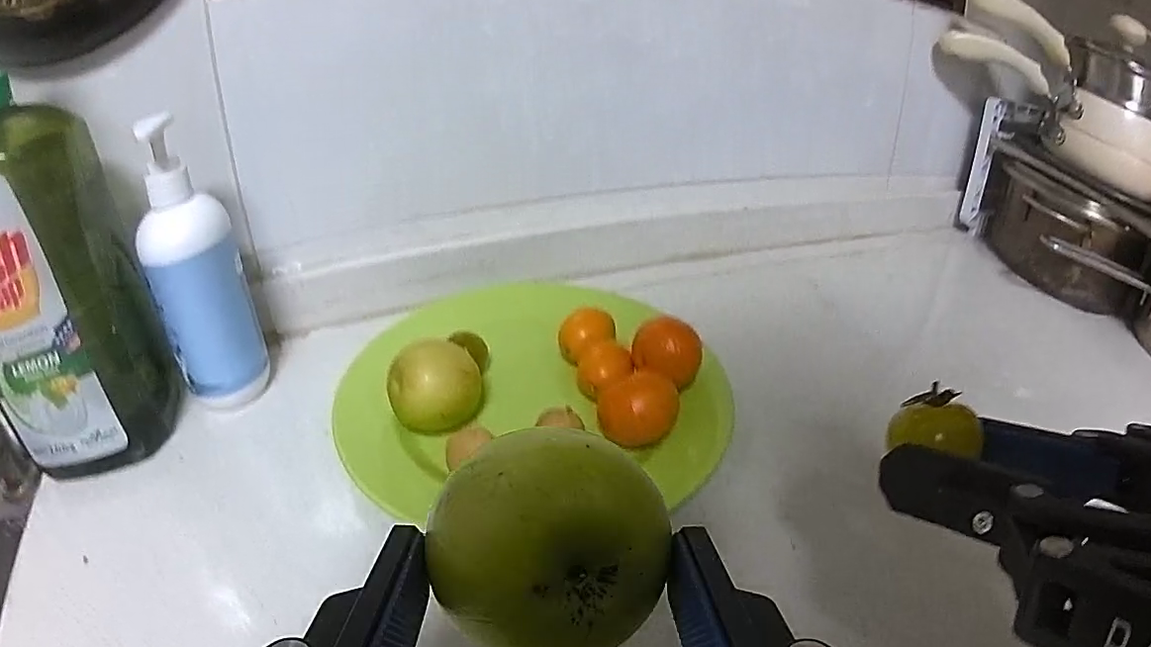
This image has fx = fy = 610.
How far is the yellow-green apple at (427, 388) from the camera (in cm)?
32.1
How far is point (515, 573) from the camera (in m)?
0.100
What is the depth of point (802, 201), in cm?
50.2
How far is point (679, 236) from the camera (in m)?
0.483
